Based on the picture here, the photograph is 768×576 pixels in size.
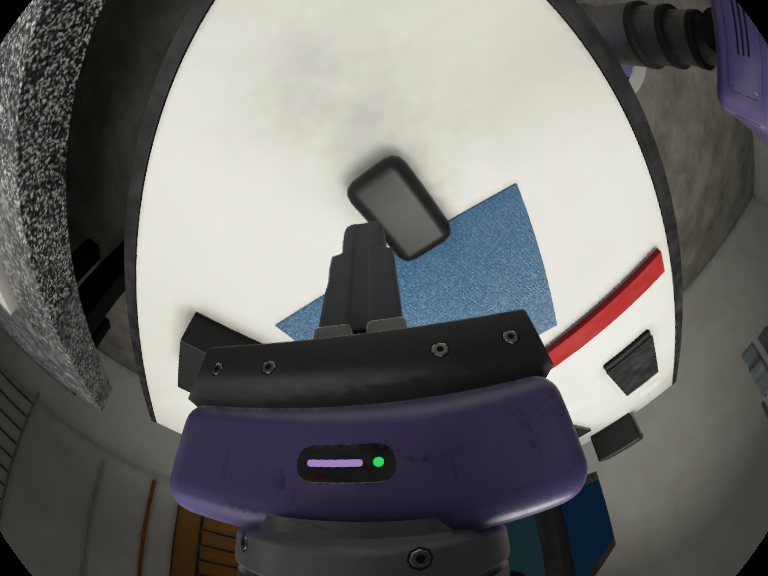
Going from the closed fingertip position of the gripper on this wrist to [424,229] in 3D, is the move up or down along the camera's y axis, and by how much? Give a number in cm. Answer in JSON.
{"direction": "up", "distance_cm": 3.1}

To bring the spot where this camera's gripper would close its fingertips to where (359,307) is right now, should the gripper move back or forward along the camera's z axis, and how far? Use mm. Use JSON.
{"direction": "back", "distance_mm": 59}

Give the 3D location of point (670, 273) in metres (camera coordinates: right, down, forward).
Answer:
(0.596, -0.030, 0.345)

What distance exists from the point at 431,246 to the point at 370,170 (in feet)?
0.313

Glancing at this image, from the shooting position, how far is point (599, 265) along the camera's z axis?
327mm

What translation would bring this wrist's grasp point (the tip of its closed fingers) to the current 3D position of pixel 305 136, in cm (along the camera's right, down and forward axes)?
(-6.3, -11.6, 6.8)

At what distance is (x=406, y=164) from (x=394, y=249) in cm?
8.6

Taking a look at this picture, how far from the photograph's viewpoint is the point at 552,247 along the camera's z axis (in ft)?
1.006

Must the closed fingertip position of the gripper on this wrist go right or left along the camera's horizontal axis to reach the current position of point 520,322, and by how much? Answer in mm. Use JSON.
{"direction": "right", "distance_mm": 44}

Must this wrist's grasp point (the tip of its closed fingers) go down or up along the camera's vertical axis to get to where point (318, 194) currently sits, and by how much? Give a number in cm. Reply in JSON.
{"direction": "up", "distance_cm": 6.9}

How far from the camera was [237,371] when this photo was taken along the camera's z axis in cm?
6.4

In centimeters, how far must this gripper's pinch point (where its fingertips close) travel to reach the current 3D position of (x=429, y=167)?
14.2

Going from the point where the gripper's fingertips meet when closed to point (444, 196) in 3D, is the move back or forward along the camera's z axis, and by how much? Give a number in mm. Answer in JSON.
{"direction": "forward", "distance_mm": 113}

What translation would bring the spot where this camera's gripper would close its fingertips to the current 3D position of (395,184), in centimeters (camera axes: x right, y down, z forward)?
(1.9, -6.5, 7.4)

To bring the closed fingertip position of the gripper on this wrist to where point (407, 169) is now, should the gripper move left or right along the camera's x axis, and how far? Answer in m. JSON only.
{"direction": "right", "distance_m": 0.030}

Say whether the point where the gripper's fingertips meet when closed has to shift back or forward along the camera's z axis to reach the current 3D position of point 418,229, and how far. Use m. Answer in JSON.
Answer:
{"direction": "forward", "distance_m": 0.103}

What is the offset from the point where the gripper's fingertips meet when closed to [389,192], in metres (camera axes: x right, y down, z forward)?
(0.014, -0.060, 0.079)

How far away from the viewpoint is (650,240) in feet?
0.975

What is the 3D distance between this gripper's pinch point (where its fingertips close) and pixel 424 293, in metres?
0.202

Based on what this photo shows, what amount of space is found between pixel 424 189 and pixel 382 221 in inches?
1.93
